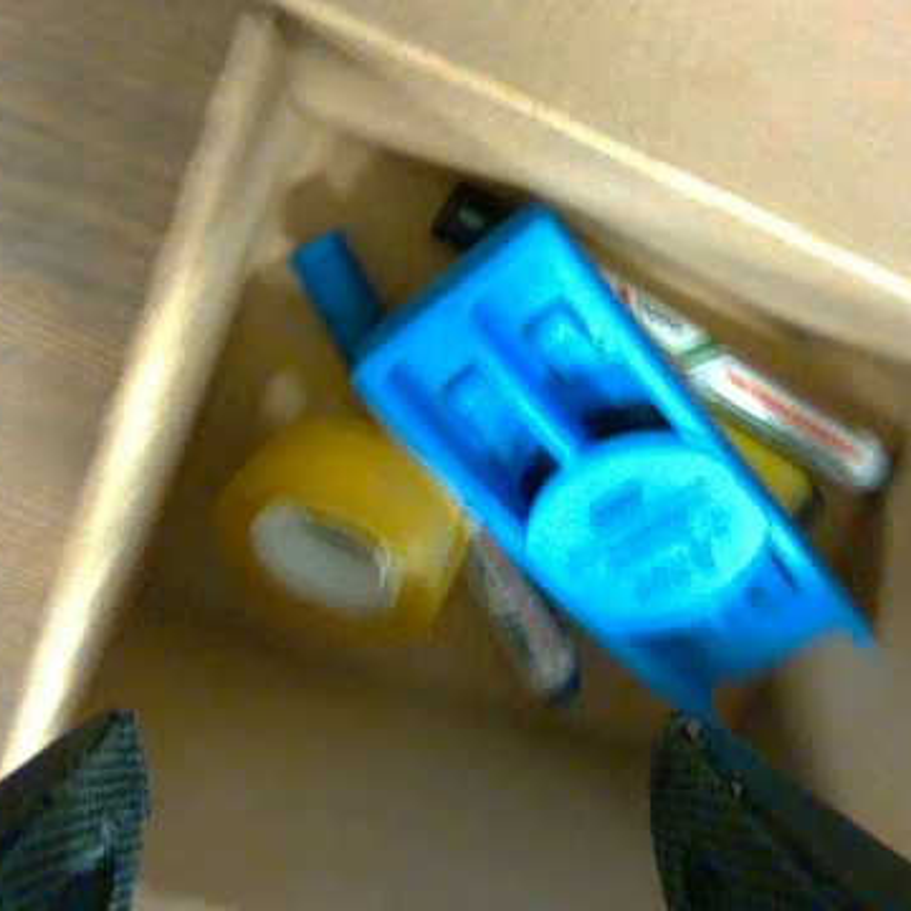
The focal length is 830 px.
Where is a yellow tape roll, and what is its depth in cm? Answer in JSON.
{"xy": [342, 530], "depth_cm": 18.5}
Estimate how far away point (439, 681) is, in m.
0.236
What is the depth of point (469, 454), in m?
0.182
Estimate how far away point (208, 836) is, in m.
0.155
